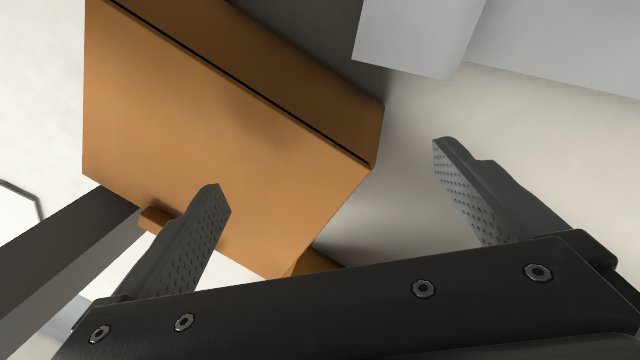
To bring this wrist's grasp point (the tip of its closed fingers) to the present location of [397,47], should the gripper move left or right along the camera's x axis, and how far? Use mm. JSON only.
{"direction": "right", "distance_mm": 34}

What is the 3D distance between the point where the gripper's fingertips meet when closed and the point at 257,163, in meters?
0.051

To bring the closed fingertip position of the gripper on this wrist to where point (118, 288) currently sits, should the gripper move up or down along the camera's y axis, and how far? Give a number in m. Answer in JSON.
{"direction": "down", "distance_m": 0.037}

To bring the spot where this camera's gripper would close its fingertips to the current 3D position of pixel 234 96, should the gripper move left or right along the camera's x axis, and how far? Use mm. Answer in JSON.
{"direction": "left", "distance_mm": 49}

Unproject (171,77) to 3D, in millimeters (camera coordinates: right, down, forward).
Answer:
(-84, -58, 164)

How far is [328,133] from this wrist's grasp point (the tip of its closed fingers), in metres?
0.031

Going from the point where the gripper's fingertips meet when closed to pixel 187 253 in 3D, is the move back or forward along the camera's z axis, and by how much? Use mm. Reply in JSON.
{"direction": "back", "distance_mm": 36}

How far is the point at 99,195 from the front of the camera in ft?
0.835

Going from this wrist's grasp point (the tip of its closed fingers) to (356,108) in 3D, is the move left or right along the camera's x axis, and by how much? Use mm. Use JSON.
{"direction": "right", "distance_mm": 25}

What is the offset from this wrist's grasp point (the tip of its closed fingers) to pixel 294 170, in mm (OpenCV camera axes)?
(-18, -5, 24)

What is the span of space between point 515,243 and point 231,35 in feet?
0.674

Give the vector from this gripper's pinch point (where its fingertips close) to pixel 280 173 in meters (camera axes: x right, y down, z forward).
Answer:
(-0.027, -0.003, 0.028)

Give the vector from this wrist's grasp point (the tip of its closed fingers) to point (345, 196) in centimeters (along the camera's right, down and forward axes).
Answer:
(1.3, 1.1, 2.5)

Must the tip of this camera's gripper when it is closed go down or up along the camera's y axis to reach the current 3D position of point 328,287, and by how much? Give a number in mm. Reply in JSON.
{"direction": "down", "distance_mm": 24}

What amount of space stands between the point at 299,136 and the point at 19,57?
1.260 feet

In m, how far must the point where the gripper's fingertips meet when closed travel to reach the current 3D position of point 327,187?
0.026

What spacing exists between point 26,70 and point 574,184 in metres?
0.583

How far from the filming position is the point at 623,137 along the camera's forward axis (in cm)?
22.7

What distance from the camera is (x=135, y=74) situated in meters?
0.168

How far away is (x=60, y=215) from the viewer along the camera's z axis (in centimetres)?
22.8
